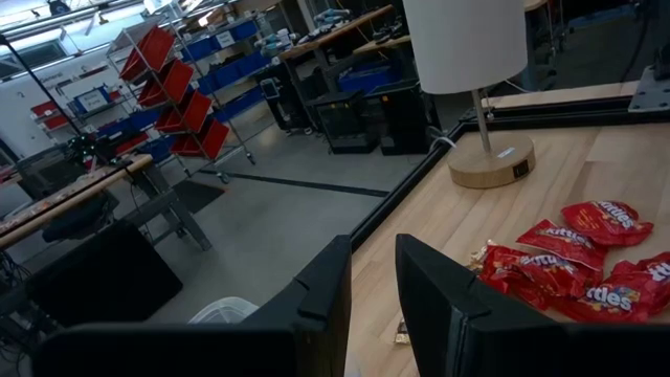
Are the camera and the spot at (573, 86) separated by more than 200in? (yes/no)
no

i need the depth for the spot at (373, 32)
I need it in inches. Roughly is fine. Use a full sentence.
In this image, the depth of the spot at (373, 32) is roughly 142in.

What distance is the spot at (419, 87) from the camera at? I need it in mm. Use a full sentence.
The spot at (419, 87) lies at roughly 2401mm from the camera.

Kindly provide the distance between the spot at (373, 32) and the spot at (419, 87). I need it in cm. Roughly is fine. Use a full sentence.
Measured point to point, the spot at (373, 32) and the spot at (419, 87) are 156cm apart.

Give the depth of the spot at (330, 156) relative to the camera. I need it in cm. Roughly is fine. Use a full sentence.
In camera coordinates, the spot at (330, 156) has a depth of 337cm.

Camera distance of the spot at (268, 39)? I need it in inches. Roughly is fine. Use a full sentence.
The depth of the spot at (268, 39) is 149in.

